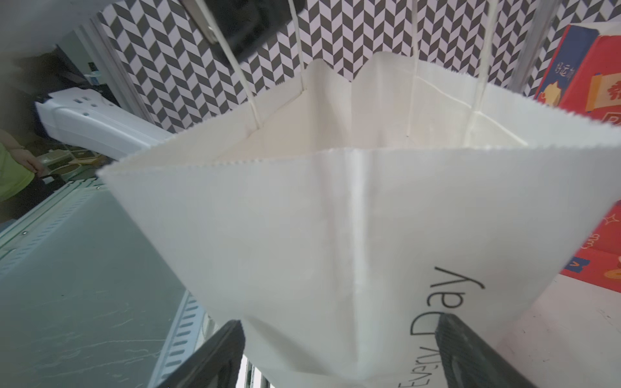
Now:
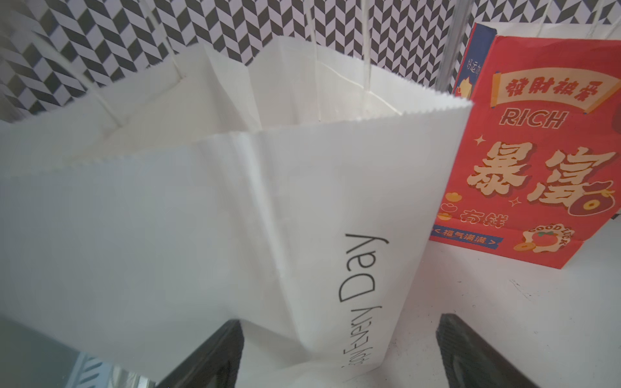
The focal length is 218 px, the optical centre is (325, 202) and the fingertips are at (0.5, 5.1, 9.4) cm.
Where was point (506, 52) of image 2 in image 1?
[610, 53]
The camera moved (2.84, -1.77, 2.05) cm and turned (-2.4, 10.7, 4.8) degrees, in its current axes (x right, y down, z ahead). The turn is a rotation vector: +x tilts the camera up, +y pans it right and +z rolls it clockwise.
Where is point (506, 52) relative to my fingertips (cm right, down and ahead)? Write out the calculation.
Match in image 1: (610, 53)
Lens distortion: small, but non-square pixels can throw off triangulation
Estimated depth ≈ 20.3 cm
Right of the camera ≈ 16.7 cm
Down from the camera ≈ -13.2 cm
From the fingertips = (right, down, depth) - fingertips = (16.7, -13.2, 20.3) - (0.5, 5.1, 9.4) = (16.2, -18.3, 10.9) cm
Would closing now pinch that exact spot? no
